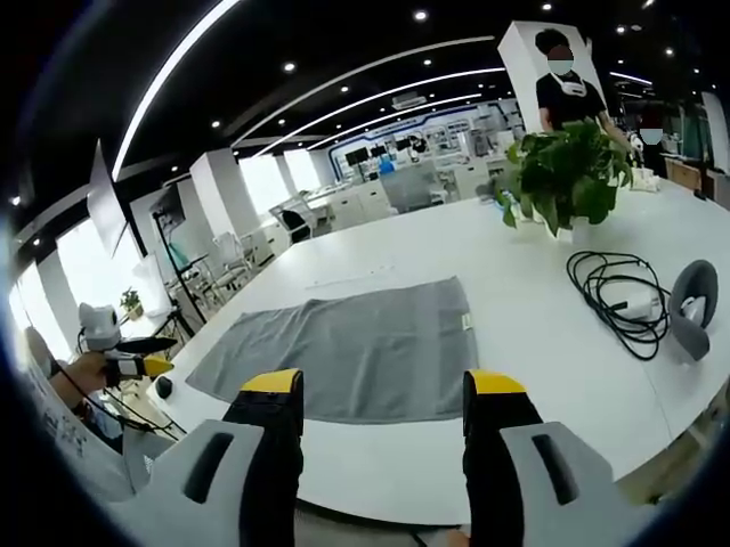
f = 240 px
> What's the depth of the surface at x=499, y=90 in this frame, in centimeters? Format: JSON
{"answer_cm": 455.5}
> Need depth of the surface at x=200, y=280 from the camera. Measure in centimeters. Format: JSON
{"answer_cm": 206.3}
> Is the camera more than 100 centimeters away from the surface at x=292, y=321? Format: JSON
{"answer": false}
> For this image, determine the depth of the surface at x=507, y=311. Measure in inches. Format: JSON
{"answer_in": 15.0}
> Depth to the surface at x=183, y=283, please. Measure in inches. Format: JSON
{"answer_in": 63.1}
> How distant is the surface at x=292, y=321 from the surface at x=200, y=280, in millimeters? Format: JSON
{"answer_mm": 2221}
